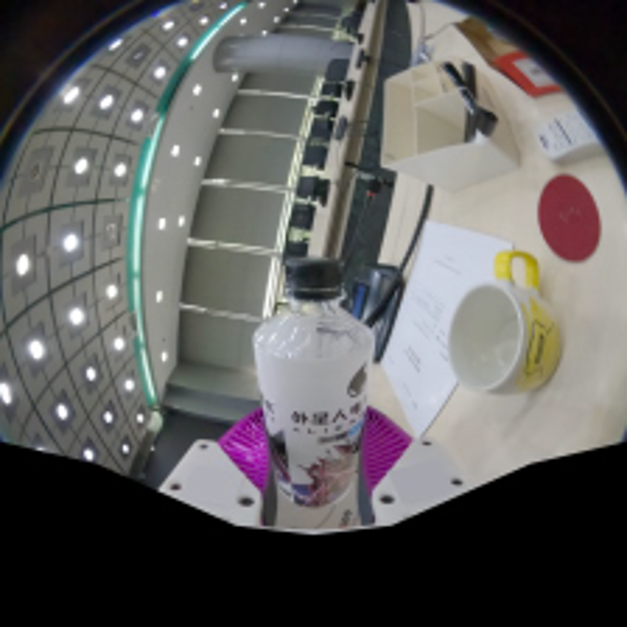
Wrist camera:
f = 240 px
Does the surface at (438,261) sit beyond the 15 centimetres mark from the camera? Answer yes or no.
=> Yes
Work out how far the white table near (449,211) is from the camera's viewpoint. [centimetres] Leave out the unit.
=> 31
Please tell me the depth of the surface at (158,432) as seen from the camera. [centimetres] Leave out the unit.
=> 341
what's the real distance the white table near (449,211) to the surface at (261,186)
[centimetres] Leave out the unit.
=> 502
Compute the depth of the surface at (278,172) in camera coordinates. [centimetres] Leave out the unit.
=> 447
